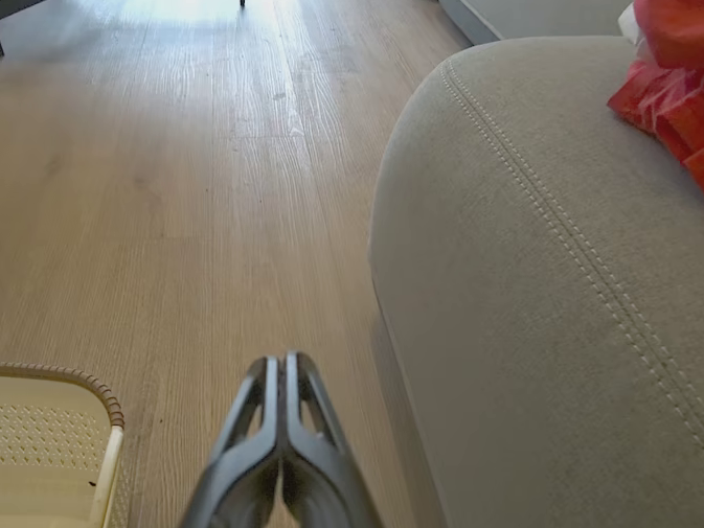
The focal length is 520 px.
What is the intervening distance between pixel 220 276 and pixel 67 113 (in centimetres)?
59.6

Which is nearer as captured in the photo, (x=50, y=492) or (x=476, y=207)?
(x=476, y=207)

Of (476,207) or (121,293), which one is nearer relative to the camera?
(476,207)

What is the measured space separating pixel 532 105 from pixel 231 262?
479 millimetres

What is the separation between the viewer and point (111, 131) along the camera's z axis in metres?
0.971

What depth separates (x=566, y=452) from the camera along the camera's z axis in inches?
10.11

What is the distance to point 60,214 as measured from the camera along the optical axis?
2.558ft

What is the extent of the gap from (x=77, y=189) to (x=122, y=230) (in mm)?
147

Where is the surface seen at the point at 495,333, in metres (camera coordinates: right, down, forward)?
(0.083, 0.042, 0.321)

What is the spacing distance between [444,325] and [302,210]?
49.4 cm

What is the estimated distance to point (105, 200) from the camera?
0.814 meters

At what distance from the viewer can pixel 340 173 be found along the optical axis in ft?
3.031

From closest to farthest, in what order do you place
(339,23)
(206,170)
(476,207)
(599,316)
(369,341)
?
(599,316)
(476,207)
(369,341)
(206,170)
(339,23)

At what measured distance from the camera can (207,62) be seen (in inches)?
47.97

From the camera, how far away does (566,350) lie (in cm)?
26.5

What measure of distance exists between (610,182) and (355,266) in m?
0.472

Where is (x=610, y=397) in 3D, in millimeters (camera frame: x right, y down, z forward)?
(110, 58, 237)

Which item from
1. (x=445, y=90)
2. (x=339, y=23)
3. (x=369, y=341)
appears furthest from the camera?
(x=339, y=23)

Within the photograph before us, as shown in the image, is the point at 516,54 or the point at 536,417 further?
the point at 516,54

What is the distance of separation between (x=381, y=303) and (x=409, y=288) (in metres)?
0.086

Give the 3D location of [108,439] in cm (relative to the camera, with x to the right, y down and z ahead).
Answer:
(-19.5, 14.2, 38.7)

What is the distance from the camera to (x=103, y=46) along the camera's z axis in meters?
1.252

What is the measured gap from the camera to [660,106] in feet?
0.991
